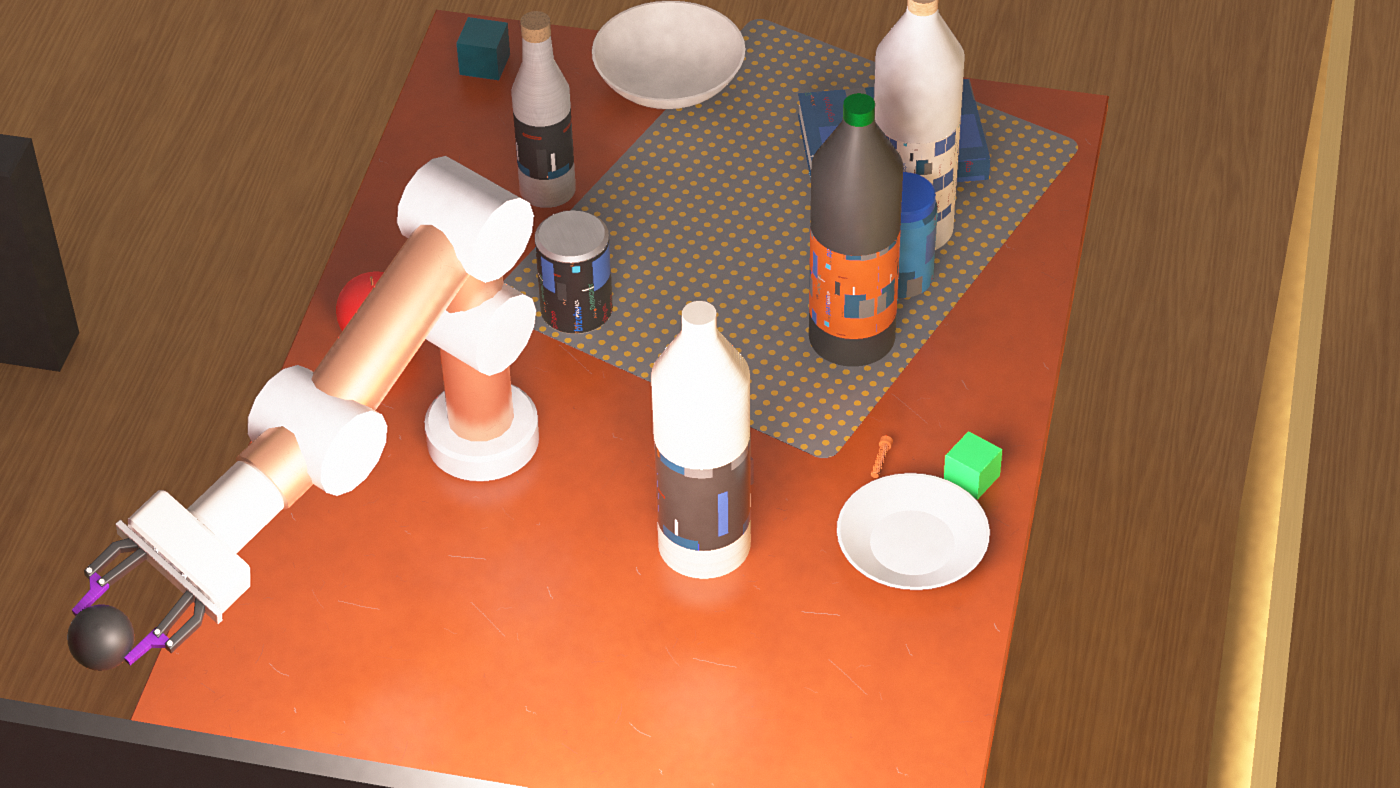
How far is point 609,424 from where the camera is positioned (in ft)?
9.465

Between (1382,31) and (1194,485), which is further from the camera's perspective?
(1382,31)

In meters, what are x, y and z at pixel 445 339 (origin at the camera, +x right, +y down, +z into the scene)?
(-0.236, -0.051, 2.714)

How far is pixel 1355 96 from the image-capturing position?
164.79 inches

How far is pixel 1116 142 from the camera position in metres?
4.127

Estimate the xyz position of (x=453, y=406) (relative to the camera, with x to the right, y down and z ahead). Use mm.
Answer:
(-236, 12, 2802)

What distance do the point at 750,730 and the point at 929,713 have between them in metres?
0.163

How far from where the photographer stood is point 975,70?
13.903 ft

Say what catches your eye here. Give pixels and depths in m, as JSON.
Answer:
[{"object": "cube", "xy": [483, 48], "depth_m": 3.210}, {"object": "can", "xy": [574, 272], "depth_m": 2.900}]

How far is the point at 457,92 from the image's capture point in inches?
127.06

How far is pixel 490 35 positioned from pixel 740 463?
0.776m

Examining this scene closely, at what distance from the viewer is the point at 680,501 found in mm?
2676

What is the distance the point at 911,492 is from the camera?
2801mm

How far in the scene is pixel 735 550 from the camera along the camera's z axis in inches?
107.75

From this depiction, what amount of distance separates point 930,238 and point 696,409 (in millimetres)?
468

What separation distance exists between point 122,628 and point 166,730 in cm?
29.6

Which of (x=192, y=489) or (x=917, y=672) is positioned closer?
(x=917, y=672)

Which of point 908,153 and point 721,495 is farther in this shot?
point 908,153
